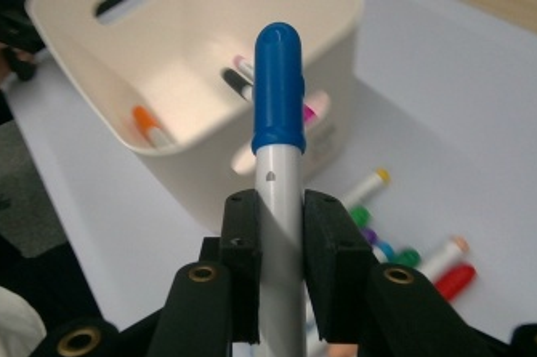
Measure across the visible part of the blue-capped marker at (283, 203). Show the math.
Real size ≈ 1.2 cm
Opposite edges: (260, 203), (302, 203)
Apparent size = 302 − 260 = 42 px
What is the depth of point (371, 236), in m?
0.279
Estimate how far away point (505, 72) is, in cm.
33.8
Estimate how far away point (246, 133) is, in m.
0.211
